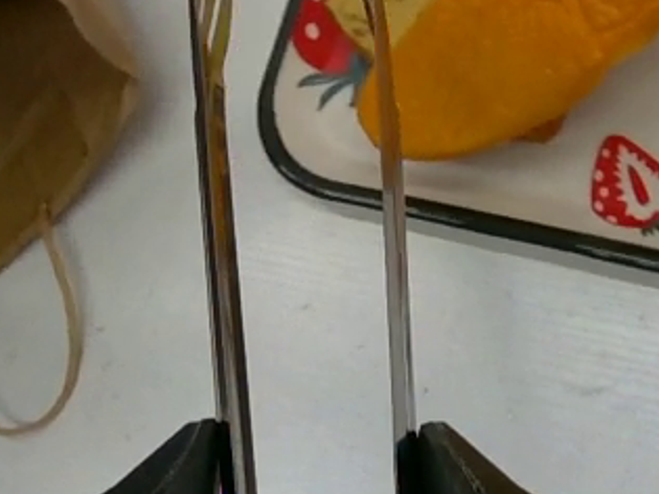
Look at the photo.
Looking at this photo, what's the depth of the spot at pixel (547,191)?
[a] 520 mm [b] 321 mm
[b] 321 mm
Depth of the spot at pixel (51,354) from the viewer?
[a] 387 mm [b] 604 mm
[a] 387 mm
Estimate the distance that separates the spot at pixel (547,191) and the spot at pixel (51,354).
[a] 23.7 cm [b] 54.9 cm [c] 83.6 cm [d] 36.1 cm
[a] 23.7 cm
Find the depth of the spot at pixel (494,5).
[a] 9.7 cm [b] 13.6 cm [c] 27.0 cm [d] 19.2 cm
[c] 27.0 cm
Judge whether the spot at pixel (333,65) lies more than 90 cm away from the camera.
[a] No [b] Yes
[a] No
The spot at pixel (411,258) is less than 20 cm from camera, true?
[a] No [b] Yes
[a] No
